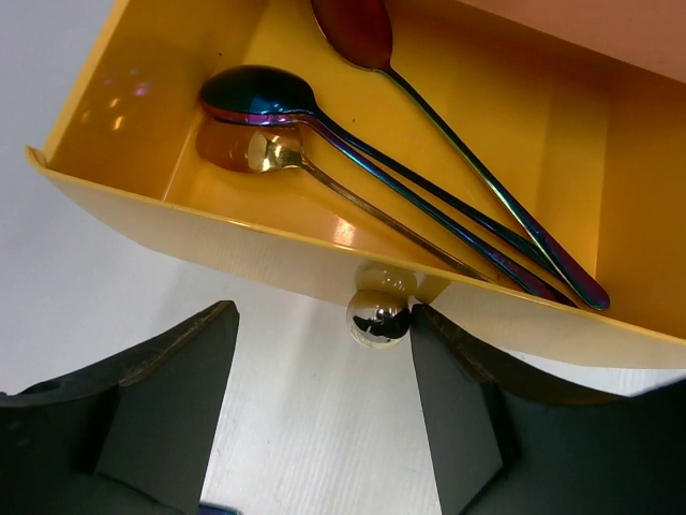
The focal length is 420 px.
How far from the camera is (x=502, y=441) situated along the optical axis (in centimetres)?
6.8

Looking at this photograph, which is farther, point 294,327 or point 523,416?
point 294,327

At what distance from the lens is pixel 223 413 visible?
0.852 ft

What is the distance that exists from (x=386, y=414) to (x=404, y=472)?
0.121 feet

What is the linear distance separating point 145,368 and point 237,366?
0.19 meters

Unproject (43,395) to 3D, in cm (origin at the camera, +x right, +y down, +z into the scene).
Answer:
(-4.8, 2.1, 6.7)

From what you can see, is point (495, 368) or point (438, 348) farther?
point (438, 348)

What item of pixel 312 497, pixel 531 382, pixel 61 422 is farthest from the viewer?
pixel 312 497

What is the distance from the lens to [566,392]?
0.07 m

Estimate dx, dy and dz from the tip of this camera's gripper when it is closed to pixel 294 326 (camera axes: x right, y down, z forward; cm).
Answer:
(-2.4, 2.4, 12.6)

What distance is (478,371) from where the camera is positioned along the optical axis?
0.280ft

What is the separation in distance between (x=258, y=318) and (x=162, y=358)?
0.602 feet

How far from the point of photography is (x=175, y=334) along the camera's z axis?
0.11 metres

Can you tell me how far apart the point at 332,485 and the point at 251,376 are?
0.08 m

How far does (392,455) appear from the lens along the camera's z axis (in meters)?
0.26

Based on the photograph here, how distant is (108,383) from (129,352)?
0.02 metres

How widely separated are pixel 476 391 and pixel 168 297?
235mm

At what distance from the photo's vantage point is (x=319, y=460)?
0.851ft

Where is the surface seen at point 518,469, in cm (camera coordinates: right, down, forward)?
(2.8, 3.1, 6.4)

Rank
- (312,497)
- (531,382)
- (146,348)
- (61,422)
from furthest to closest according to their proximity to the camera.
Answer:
(312,497), (146,348), (531,382), (61,422)

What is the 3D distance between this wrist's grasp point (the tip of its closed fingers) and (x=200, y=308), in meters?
0.15

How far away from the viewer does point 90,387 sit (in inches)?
2.89

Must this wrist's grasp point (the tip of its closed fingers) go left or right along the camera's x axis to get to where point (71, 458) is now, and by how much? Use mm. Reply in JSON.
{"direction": "left", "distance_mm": 33}

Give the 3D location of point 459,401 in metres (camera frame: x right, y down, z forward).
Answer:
(0.027, 0.030, 0.092)

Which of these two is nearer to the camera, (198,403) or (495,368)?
(495,368)

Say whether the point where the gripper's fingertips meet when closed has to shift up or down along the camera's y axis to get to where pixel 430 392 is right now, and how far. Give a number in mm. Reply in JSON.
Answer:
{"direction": "down", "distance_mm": 20}

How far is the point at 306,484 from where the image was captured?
255 millimetres
